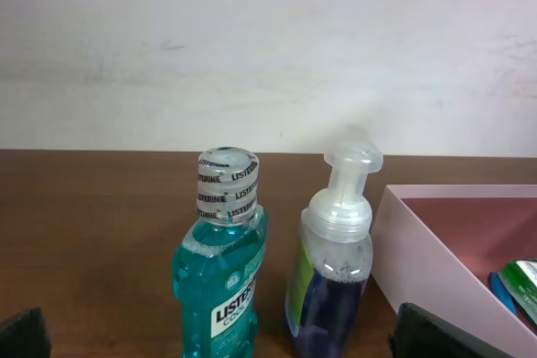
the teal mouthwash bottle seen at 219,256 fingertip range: 3 inches
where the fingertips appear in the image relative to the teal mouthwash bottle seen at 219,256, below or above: below
